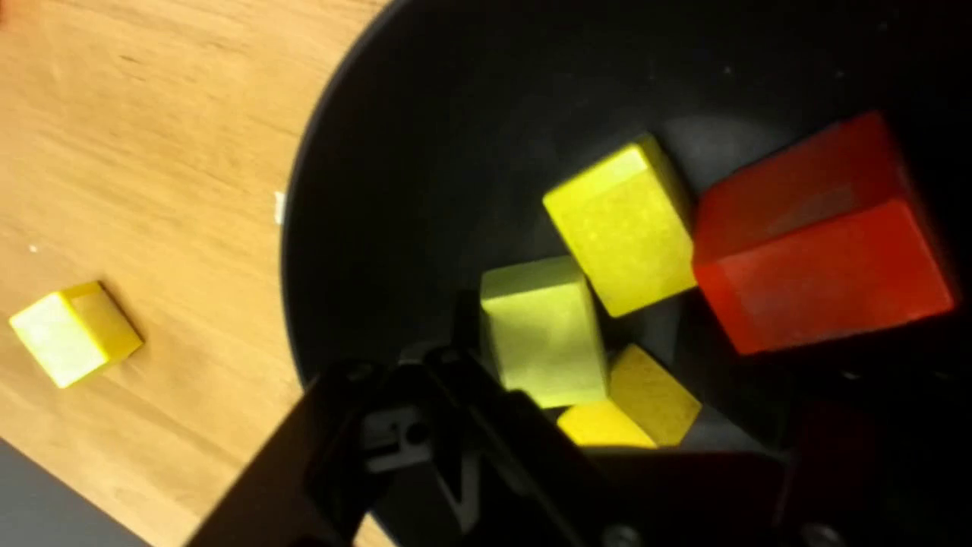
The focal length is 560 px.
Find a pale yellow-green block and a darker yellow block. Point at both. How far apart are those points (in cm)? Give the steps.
Pale yellow-green block: at (544, 343), depth ≈ 15.3 cm
Darker yellow block: at (655, 396), depth ≈ 16.4 cm
Gap across the image ≈ 3.8 cm
Depth gap = 16.4 - 15.3 = 1.1 cm
Straight-line distance = √(gap across the image² + depth gap²) = √(3.8² + 1.1²) = 4.0 cm
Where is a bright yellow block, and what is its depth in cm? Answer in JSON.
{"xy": [623, 229], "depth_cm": 13.8}
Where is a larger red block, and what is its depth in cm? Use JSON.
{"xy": [825, 236], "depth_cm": 10.2}
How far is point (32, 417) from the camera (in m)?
0.396
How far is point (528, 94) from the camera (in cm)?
14.2
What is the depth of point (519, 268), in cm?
16.5
